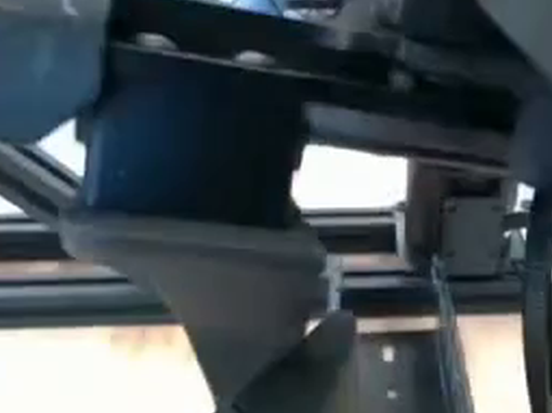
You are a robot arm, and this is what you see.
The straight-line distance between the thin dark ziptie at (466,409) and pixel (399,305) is 7 centimetres.
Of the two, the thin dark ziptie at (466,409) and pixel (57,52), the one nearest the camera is pixel (57,52).
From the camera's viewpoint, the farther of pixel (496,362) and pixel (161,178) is pixel (496,362).
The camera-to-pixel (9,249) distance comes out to 39 centimetres.
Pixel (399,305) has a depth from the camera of 34 centimetres.
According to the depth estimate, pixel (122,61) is 9 centimetres from the camera.
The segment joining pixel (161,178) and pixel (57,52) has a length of 2 centimetres.
